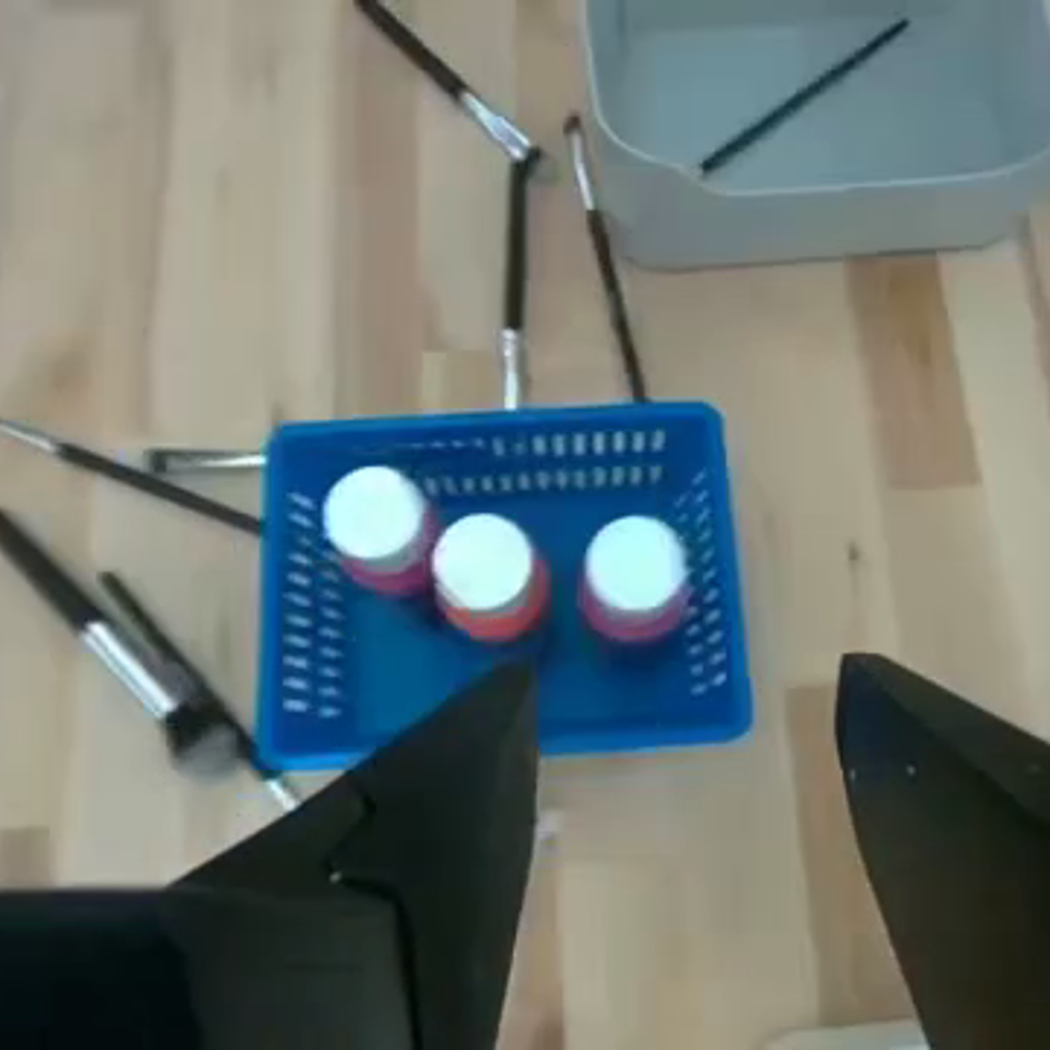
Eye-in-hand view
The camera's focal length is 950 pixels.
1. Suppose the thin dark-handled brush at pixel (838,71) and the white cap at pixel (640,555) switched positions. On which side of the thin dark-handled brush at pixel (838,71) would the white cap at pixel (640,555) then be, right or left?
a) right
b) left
a) right
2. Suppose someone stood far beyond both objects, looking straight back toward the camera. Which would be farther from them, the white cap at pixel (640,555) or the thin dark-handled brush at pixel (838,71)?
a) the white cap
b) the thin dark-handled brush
a) the white cap
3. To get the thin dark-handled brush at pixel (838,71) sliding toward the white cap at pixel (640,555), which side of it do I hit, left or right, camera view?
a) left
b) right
b) right
